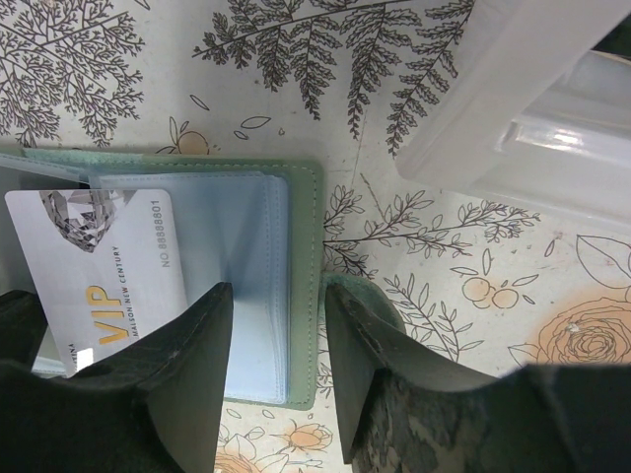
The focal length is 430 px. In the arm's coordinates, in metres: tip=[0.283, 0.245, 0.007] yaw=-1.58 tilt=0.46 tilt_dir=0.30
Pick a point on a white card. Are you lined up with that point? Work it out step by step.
White card: pixel (98, 240)
Spot straight below the gripper: (279, 291)
Gap right in the picture ≈ -0.059 m
Gap up in the picture ≈ 0.019 m
Picture right, in the arm's axes = (cos(yaw), sin(yaw)) = (cos(-1.58), sin(-1.58)) = (-0.009, -1.000)
Picture up, in the arm's axes = (-sin(yaw), cos(yaw)) = (1.000, -0.009)
Move = gap right × picture right + gap up × picture up = -0.059 × (-0.009, -1.000) + 0.019 × (1.000, -0.009) = (0.020, 0.059) m
Target = tip + move = (0.283, 0.245) + (0.020, 0.059) = (0.303, 0.304) m
Length of the move = √(0.020² + 0.059²) = 0.062 m
Lined up (within 0.02 m)? 0.062 ≥ 0.02, so no
